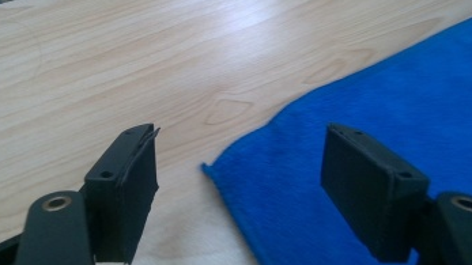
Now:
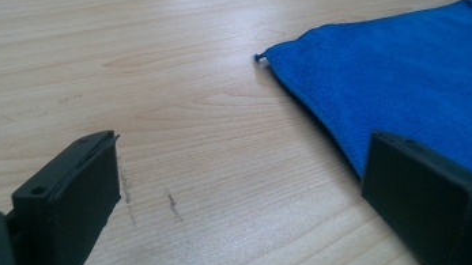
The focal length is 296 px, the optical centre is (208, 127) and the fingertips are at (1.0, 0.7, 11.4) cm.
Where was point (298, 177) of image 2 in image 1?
out of view
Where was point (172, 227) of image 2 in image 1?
out of view
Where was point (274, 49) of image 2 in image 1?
[226, 158]
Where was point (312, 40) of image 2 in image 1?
[288, 126]
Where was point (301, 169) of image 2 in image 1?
out of view
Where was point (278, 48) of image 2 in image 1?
[234, 151]
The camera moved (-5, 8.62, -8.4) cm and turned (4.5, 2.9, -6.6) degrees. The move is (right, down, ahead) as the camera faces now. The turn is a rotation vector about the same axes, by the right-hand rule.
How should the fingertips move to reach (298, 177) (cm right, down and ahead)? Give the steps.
Match in image 1: out of view, so can't triangulate
Estimated depth ≈ 17.1 cm
Right of the camera = (x − centre x) × depth ÷ focal length = (298 − 208) × 17.1 ÷ 296 = 5.2 cm
Down from the camera = (y − centre y) × depth ÷ focal length = (177 − 127) × 17.1 ÷ 296 = 2.9 cm
Offset = (right, down, depth) − fingertips = (5.2, 2.9, 17.1) − (1.0, 0.7, 11.4) = (4.2, 2.2, 5.7) cm
Would closing now pinch that exact spot? no
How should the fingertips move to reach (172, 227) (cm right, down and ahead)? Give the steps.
Match in image 1: out of view, so can't triangulate
Estimated depth ≈ 14.6 cm
Right of the camera = (x − centre x) × depth ÷ focal length = (172 − 208) × 14.6 ÷ 296 = -1.8 cm
Down from the camera = (y − centre y) × depth ÷ focal length = (227 − 127) × 14.6 ÷ 296 = 4.9 cm
Offset = (right, down, depth) − fingertips = (-1.8, 4.9, 14.6) − (1.0, 0.7, 11.4) = (-2.8, 4.2, 3.2) cm
Would closing now pinch that exact spot? no
